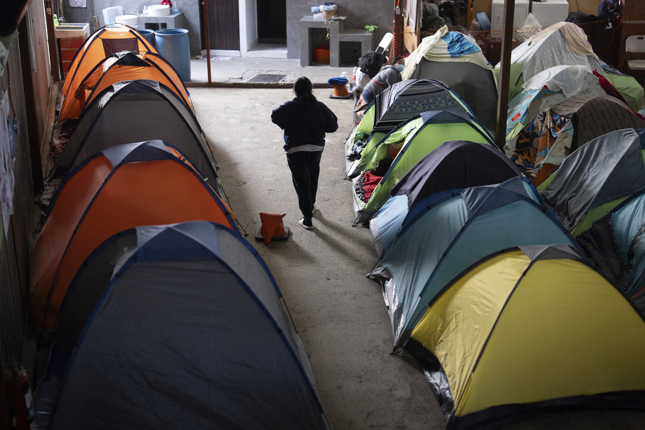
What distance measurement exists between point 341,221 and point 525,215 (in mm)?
2379

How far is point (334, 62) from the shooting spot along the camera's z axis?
42.8 ft

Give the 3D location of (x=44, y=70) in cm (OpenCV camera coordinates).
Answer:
(-502, -261, 1016)

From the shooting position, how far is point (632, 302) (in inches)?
145

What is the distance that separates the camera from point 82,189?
4883mm

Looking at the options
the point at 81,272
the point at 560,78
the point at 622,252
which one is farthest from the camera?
the point at 560,78

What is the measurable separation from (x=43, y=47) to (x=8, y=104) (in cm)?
700

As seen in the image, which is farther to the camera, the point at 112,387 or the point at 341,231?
the point at 341,231

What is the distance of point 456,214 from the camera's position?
4.45 m

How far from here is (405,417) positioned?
12.0 ft

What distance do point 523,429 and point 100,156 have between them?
4030 millimetres

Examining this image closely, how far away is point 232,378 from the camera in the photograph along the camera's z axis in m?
3.29

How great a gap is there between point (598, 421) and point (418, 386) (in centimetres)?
115

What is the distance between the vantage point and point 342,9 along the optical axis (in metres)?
13.2

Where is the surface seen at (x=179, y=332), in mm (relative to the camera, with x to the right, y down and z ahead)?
(-833, 685, 3275)

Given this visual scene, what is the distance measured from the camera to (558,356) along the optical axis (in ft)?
11.6

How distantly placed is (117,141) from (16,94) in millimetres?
1262

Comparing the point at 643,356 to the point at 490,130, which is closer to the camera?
the point at 643,356

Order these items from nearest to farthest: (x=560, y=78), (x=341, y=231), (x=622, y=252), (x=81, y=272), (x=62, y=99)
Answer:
(x=81, y=272), (x=622, y=252), (x=341, y=231), (x=560, y=78), (x=62, y=99)

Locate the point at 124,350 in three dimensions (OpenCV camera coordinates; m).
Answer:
(-1.14, 0.78, 3.22)

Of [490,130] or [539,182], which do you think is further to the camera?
[490,130]

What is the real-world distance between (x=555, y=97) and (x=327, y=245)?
14.4 feet

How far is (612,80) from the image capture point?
9016 mm
